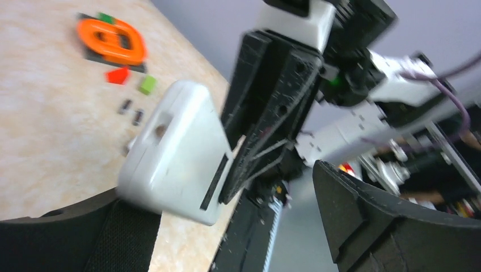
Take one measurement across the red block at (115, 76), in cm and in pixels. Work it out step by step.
Real span ≈ 5.1 cm
Edges: (106, 79), (129, 74)
Span in the image = √((129 − 106)² + (79 − 74)²) = 24 px
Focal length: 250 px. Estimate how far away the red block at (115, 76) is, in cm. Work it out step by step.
Depth = focal length × real span / span in the image = 250 × 5.1 / 24 = 53.1 cm
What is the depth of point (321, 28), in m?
0.177
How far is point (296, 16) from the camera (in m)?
0.179
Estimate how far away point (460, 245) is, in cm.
5.2
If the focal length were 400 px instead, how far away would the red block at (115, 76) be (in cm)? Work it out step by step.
Depth = focal length × real span / span in the image = 400 × 5.1 / 24 = 85.0 cm
